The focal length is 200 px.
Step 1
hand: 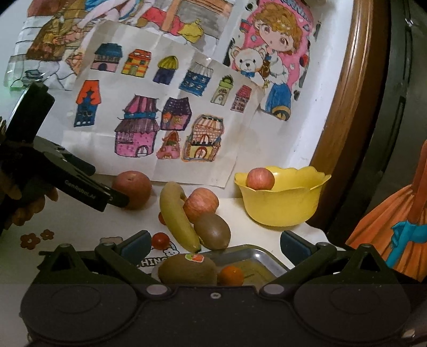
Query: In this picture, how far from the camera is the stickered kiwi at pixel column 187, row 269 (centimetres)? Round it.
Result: Along the camera's viewing axis, the stickered kiwi at pixel column 187, row 269 is 20 centimeters out.
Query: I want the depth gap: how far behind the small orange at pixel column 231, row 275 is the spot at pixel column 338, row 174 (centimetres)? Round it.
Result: Behind the small orange at pixel column 231, row 275, at a greater camera distance, sits the spot at pixel column 338, row 174, by 29 centimeters.
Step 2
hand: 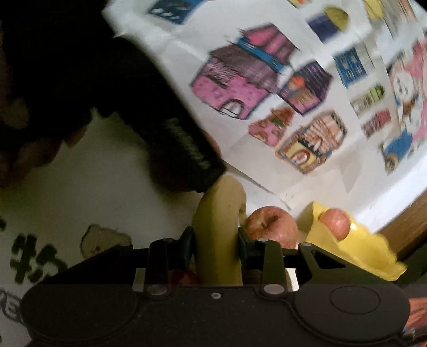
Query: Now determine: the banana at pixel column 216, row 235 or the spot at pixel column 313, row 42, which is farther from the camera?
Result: Of the banana at pixel column 216, row 235 and the spot at pixel column 313, row 42, the one sitting further away is the spot at pixel column 313, row 42.
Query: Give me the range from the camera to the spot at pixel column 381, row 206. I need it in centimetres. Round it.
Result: The spot at pixel column 381, row 206 is at a depth of 37 centimeters.
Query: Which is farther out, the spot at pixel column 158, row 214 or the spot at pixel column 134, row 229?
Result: Between the spot at pixel column 158, row 214 and the spot at pixel column 134, row 229, the object deeper in the scene is the spot at pixel column 158, row 214.
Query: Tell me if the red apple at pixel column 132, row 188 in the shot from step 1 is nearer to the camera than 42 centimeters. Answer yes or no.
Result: Yes
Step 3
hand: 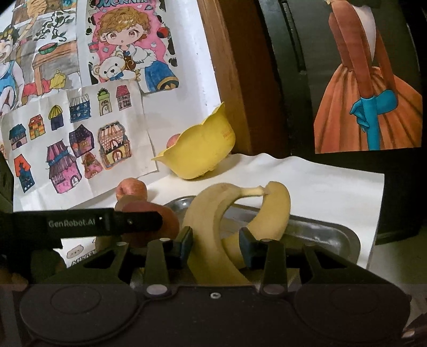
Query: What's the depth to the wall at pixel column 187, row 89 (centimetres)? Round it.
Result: The z-distance from the camera to the wall at pixel column 187, row 89 is 55 centimeters.
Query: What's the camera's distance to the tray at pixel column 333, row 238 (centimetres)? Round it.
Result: The scene depth at the tray at pixel column 333, row 238 is 18 centimeters.
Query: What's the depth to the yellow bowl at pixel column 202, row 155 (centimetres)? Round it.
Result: From the lens, the yellow bowl at pixel column 202, row 155 is about 40 centimeters away.
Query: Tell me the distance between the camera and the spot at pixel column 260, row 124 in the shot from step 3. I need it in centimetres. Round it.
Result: The z-distance from the camera to the spot at pixel column 260, row 124 in the shot from step 3 is 58 centimeters.
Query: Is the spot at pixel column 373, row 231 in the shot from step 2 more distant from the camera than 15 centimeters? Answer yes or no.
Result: Yes
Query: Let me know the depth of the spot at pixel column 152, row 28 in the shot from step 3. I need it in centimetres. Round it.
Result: The estimated depth of the spot at pixel column 152, row 28 in the shot from step 3 from the camera is 42 centimeters.
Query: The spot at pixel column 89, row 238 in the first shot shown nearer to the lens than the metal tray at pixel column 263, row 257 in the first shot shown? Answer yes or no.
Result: Yes
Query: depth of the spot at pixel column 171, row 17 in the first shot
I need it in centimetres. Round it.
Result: The spot at pixel column 171, row 17 in the first shot appears at a camera distance of 24 centimeters.
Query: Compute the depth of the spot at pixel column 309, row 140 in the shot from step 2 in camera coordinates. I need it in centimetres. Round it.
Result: From where the picture was taken, the spot at pixel column 309, row 140 in the shot from step 2 is about 24 centimeters away.
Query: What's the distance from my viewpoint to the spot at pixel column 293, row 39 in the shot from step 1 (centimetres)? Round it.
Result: From the lens, the spot at pixel column 293, row 39 in the shot from step 1 is about 38 centimeters away.
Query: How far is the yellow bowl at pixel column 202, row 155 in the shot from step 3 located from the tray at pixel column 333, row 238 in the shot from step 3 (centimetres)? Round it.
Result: The direct distance between the yellow bowl at pixel column 202, row 155 in the shot from step 3 and the tray at pixel column 333, row 238 in the shot from step 3 works out to 29 centimeters.
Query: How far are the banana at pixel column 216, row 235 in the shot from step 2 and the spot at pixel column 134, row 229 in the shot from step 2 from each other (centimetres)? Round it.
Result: From the banana at pixel column 216, row 235 in the shot from step 2 to the spot at pixel column 134, row 229 in the shot from step 2 it is 7 centimeters.
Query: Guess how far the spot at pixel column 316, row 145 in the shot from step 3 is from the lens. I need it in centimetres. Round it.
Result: The spot at pixel column 316, row 145 in the shot from step 3 has a depth from the camera of 68 centimeters.
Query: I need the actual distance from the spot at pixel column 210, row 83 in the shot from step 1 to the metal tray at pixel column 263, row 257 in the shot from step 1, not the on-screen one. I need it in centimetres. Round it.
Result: The 3D distance between the spot at pixel column 210, row 83 in the shot from step 1 and the metal tray at pixel column 263, row 257 in the shot from step 1 comes to 33 centimeters.
